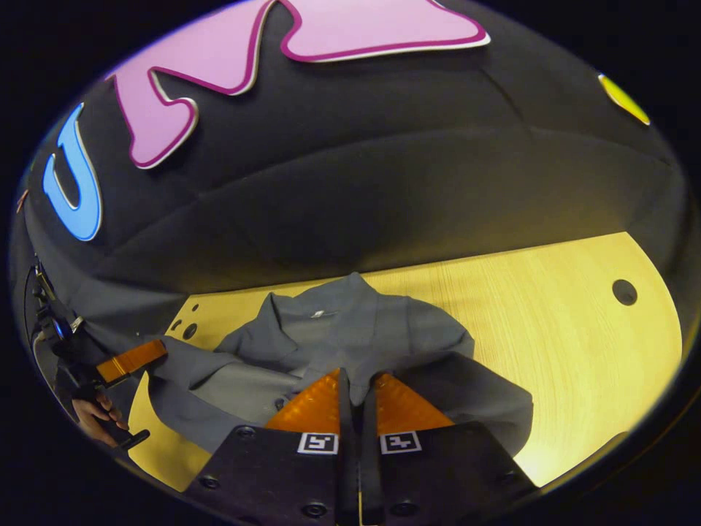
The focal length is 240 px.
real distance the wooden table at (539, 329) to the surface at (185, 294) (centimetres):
71.8
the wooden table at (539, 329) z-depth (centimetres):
20.0
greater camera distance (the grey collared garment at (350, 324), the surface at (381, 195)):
grey collared garment at (350, 324)
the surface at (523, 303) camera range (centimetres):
23.6
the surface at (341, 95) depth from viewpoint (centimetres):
13.2
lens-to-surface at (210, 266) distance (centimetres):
35.6
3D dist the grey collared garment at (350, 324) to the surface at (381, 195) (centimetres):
18.6
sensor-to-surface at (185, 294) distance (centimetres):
49.8
